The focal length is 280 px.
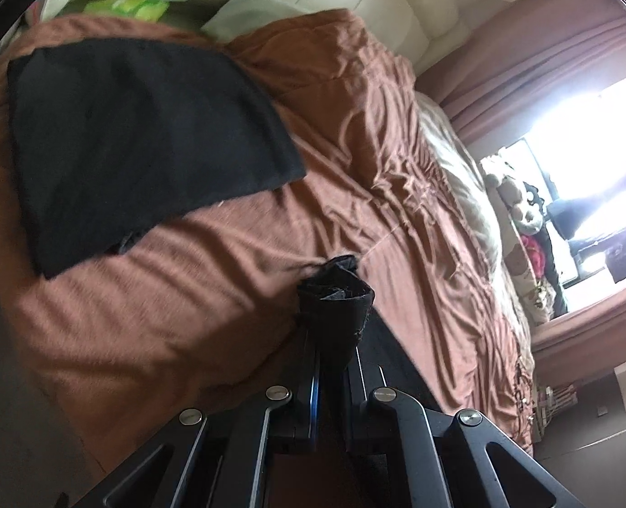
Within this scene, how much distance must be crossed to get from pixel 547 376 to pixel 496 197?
1.32 meters

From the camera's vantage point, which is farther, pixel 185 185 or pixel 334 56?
pixel 334 56

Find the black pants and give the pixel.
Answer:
[335,298]

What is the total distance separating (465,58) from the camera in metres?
1.03

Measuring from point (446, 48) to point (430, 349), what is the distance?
149.6 centimetres

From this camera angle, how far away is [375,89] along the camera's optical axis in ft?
1.43

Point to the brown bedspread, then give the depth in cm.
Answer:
(216, 269), 22.7 cm

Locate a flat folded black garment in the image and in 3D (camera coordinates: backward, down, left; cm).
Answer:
(144, 140), at (-16.8, -8.5, 12.6)

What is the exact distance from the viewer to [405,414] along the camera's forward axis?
65 mm

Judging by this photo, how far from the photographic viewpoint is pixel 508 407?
1.907 feet

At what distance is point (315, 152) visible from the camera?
39.8 cm

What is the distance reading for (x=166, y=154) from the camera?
18.3 centimetres

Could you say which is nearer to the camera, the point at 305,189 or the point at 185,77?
the point at 185,77

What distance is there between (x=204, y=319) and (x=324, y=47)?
425 millimetres

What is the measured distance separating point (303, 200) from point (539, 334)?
1858 mm

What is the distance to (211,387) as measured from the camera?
0.583 feet

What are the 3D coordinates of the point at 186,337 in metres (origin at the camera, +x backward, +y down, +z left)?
(-0.183, 0.060, 0.093)

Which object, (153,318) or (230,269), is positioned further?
(230,269)

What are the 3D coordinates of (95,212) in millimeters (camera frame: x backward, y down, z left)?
(-132, -27, 134)

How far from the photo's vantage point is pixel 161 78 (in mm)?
192

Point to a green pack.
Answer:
(135, 4)
